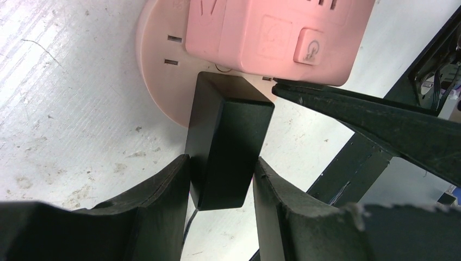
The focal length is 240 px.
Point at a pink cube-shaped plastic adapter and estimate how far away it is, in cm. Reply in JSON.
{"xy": [288, 39], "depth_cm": 8.3}
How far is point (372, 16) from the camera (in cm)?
23.4
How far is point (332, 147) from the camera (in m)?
0.290
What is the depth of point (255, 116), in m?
0.115
